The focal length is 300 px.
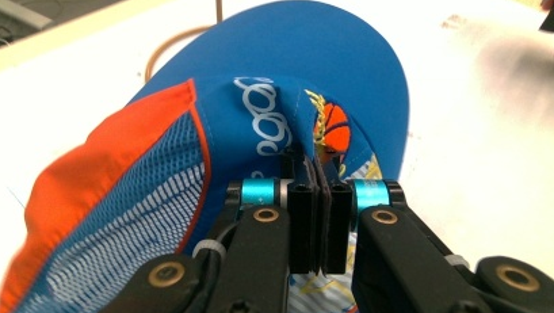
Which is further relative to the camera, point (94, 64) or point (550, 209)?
point (94, 64)

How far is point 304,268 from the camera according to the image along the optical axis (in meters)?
0.085

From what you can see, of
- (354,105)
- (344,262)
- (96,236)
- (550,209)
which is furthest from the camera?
(550,209)

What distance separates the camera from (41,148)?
0.819ft

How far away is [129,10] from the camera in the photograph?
389 millimetres

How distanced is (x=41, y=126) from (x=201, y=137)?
24.7 cm

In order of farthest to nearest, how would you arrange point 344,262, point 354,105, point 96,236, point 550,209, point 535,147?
1. point 535,147
2. point 550,209
3. point 354,105
4. point 96,236
5. point 344,262

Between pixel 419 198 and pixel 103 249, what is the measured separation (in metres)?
0.236

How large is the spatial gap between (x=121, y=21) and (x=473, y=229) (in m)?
0.434

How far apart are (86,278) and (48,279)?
14 mm

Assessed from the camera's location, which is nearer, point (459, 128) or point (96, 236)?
point (96, 236)

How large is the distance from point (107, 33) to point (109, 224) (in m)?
0.320

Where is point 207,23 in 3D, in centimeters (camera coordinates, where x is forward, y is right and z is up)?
(36.6, -8.6, 16.6)

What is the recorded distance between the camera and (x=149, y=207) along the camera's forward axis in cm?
10.5

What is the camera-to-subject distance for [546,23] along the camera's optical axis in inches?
11.35

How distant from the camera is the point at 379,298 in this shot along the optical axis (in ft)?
0.216

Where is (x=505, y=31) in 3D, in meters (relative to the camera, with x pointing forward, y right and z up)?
(0.416, 0.329, 0.179)

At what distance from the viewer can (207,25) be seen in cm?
36.4

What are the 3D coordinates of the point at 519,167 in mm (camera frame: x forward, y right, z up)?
(280, 234, -10)

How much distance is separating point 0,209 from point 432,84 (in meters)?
0.422

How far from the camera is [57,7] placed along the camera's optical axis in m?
1.397

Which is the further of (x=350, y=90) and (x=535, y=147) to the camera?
(x=535, y=147)

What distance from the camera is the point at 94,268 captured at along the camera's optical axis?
109 millimetres
